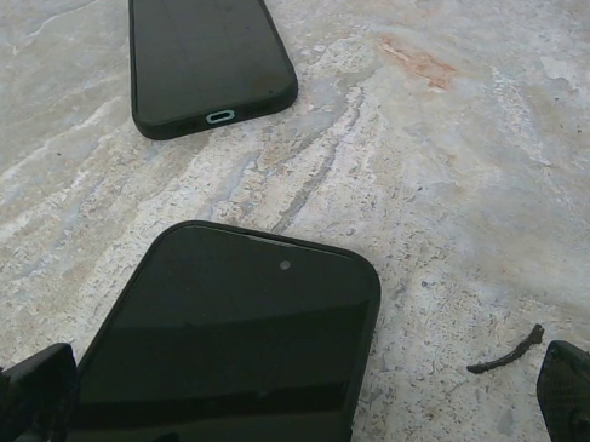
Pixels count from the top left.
quick check: the black phone located at <210, 59> left or right of the tool tip
Options: right | left
left
quick check: the black case located at <271, 104> left or right of the tool tip
Options: left | right
left
How far vertically does the black case located at <271, 104> sit from the gripper's forward line, in the gripper's own frame? In inches, please.
Up by 0.7 inches
wrist view, how much up or down to line the jaws with the black phone located at <210, 59>?
Options: down by 1.3 inches | up by 1.3 inches
up by 1.3 inches
